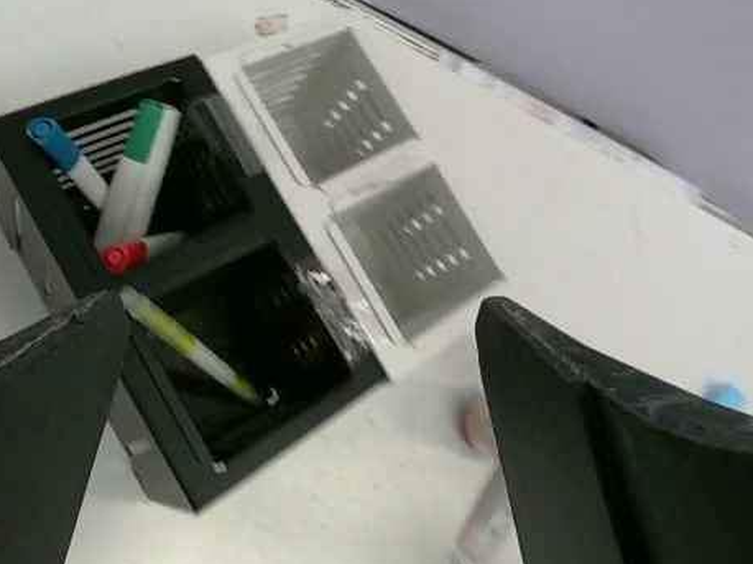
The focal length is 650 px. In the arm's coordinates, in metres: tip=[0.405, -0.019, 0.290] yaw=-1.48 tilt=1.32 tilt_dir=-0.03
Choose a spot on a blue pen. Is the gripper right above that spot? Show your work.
Blue pen: at (46, 132)
Spot straight below the gripper: (169, 397)
Error right in the picture ≈ -0.065 m
Error up in the picture ≈ 0.104 m
Picture right, in the arm's axes = (cos(yaw), sin(yaw)) = (cos(-1.48), sin(-1.48)) = (0.091, -0.996)
Picture up, in the arm's axes = (-sin(yaw), cos(yaw)) = (0.996, 0.091)
Move = error right · picture right + error up · picture up = -0.065 · (0.091, -0.996) + 0.104 · (0.996, 0.091) = (0.098, 0.074) m
Goal = tip + move = (0.405, -0.019) + (0.098, 0.074) = (0.503, 0.055) m
Distance to move = √(0.098² + 0.074²) = 0.123 m
Lined up (within 0.02 m)? 0.123 ≥ 0.02, so no
